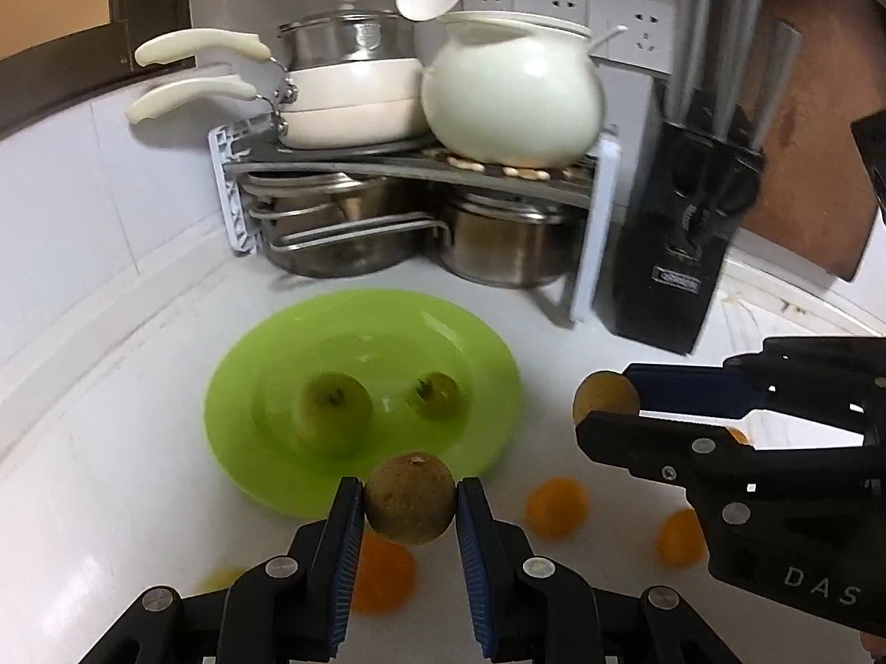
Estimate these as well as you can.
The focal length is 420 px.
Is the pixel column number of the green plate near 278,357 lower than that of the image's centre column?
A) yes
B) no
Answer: A
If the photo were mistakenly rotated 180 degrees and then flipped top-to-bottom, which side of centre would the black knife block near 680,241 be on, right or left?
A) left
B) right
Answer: A
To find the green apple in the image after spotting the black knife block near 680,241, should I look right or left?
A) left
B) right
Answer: A
